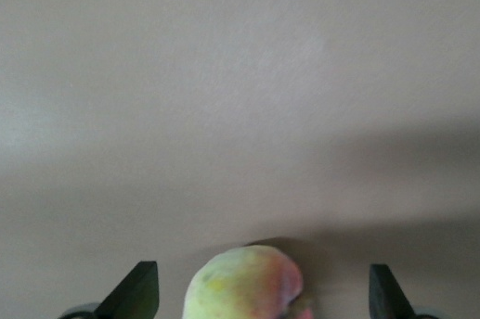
the peach at (247, 313) offset from gripper (L/R):
11 mm left
Gripper-view vertical move to the peach at (247, 313):
down
the peach at (247, 313) along-axis distance ahead of gripper:
20 mm
